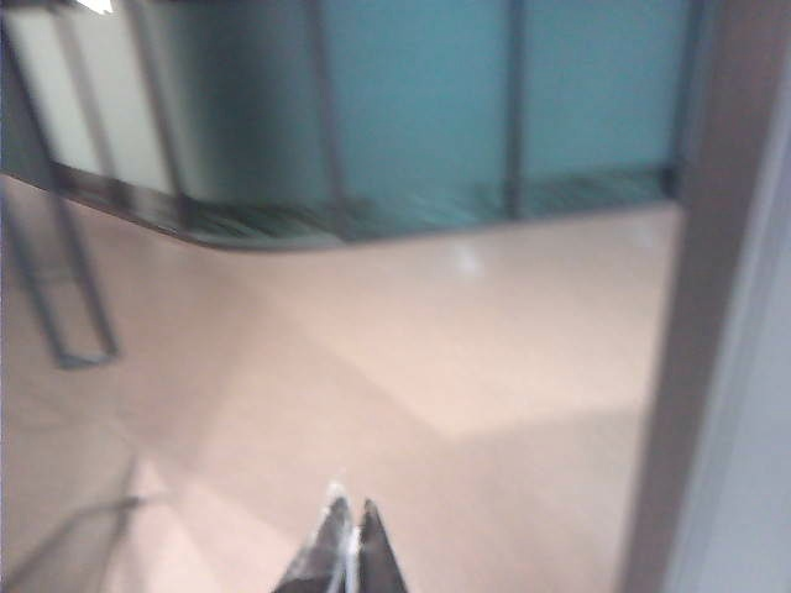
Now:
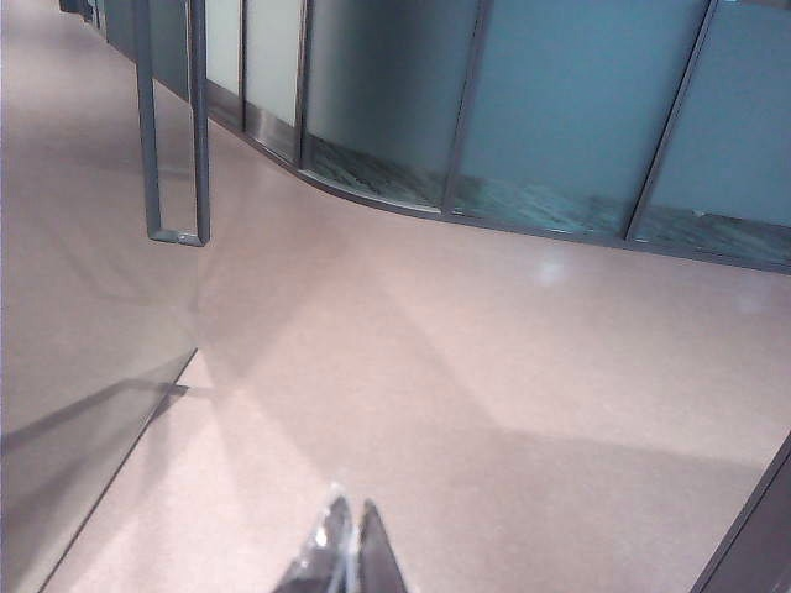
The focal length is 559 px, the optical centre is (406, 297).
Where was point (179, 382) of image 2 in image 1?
[129, 493]
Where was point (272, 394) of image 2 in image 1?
[226, 477]
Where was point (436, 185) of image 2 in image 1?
[329, 213]
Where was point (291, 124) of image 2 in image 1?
[167, 192]
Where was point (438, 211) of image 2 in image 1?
[337, 239]
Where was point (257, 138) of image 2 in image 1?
[137, 214]
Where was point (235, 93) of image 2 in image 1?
[99, 174]
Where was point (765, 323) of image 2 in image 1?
[650, 259]
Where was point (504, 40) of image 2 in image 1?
[350, 66]
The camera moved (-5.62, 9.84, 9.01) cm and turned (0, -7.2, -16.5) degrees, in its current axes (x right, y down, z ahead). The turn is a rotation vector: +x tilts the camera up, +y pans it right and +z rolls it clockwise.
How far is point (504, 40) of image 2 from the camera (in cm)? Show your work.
Same point in image 1: (350, 66)
Lens distortion: small
Without the rotation = (350, 66) rotated by (0, 7.2, 16.5) degrees = (488, 69)
Parallax in y = 69 − 40 = 29 px
Pixels from centre = 69 − 297 = -228 px
Depth = (focal length × move down − pixels from centre × move ahead) ÷ parallax = (559 × 9.84 − (-228) × 9.01) ÷ 29 = (5500.56 − (-2054.28)) ÷ 29 = 7554.84 ÷ 29 = 260.5 cm
